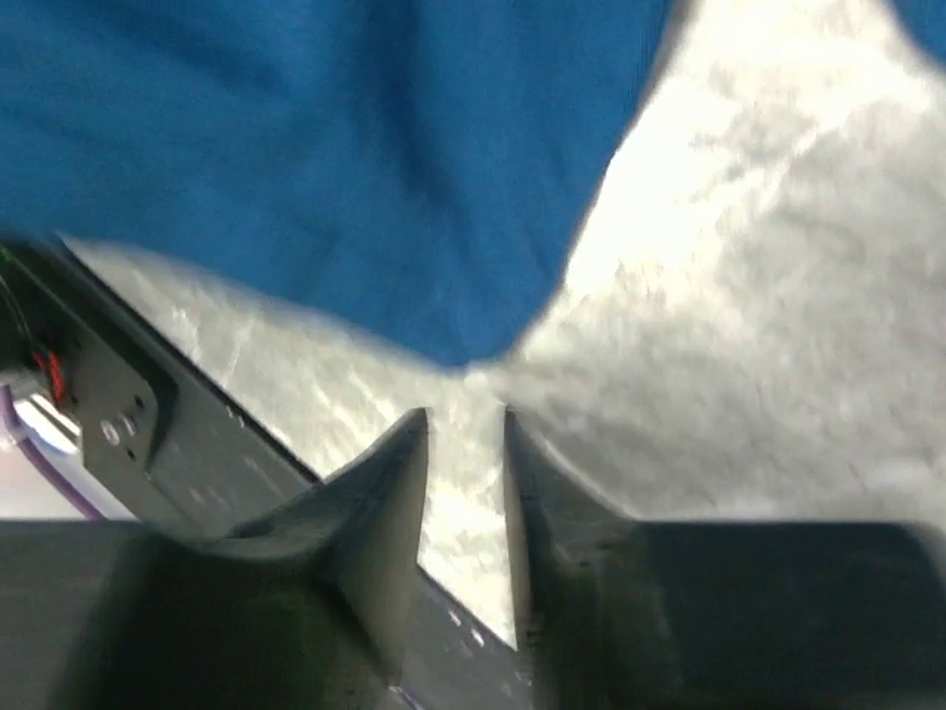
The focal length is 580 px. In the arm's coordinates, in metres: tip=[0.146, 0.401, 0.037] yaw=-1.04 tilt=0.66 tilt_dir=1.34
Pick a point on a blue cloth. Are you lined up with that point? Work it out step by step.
Blue cloth: pixel (386, 163)
Where the gripper would land if it went straight down: (506, 386)
Gap right in the picture ≈ -0.025 m
Gap up in the picture ≈ 0.062 m
Picture right, in the arm's axes = (cos(yaw), sin(yaw)) = (cos(-1.04), sin(-1.04)) = (0.506, -0.862)
Picture up, in the arm's axes = (-sin(yaw), cos(yaw)) = (0.862, 0.506)
Move = gap right × picture right + gap up × picture up = -0.025 × (0.506, -0.862) + 0.062 × (0.862, 0.506) = (0.041, 0.053) m
Target = tip + move = (0.146, 0.401) + (0.041, 0.053) = (0.187, 0.454) m
Distance to move = √(0.041² + 0.053²) = 0.067 m
Lined up (within 0.02 m)? 0.067 ≥ 0.02, so no
